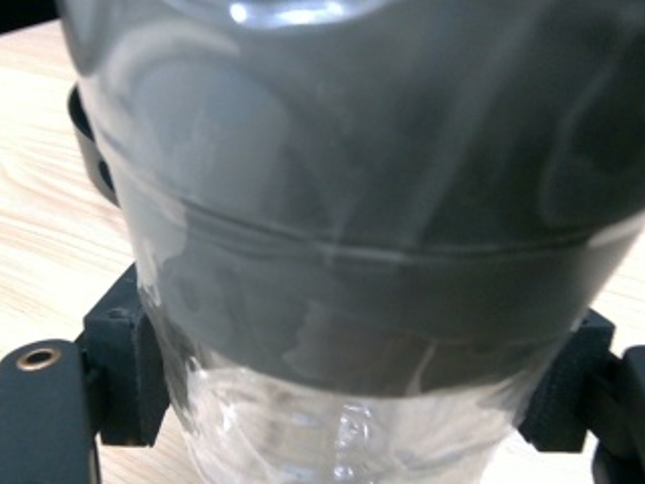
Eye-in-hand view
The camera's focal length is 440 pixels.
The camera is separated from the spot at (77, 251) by 8.5 inches.
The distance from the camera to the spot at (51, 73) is 16.1 inches.
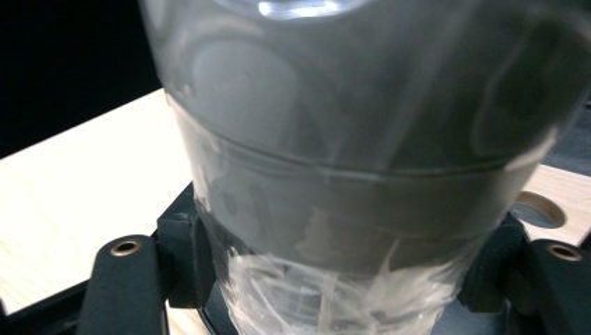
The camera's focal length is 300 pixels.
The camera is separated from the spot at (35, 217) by 11.7 inches.
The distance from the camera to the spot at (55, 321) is 2.4 inches.
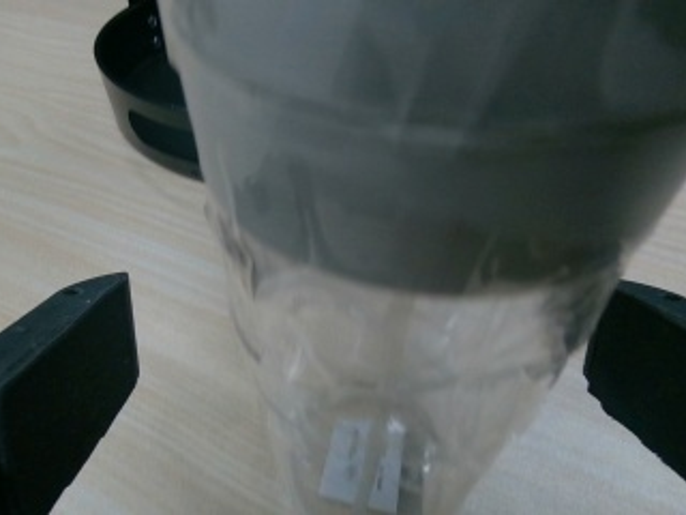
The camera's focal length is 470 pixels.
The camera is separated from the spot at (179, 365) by 6.5 inches.
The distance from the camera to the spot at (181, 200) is 9.1 inches.
